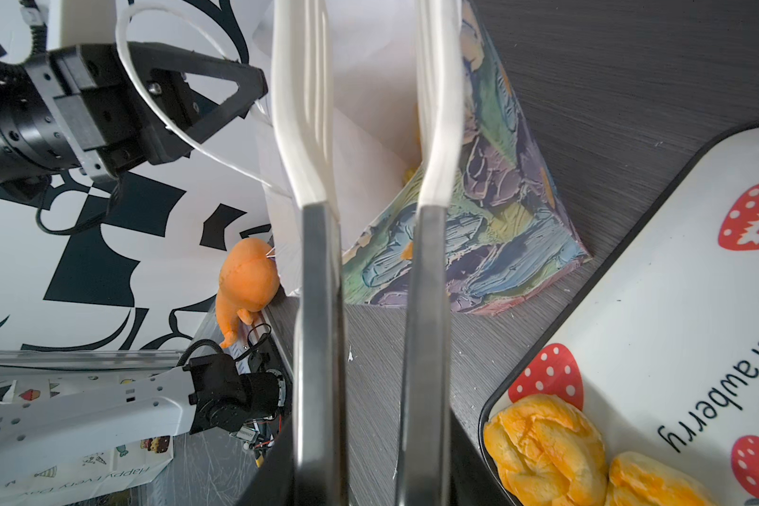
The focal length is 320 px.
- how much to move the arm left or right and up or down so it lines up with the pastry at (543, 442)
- 13.6 centimeters right, 16.5 centimeters down
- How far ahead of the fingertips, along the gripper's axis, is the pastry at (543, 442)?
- 8.9 centimeters
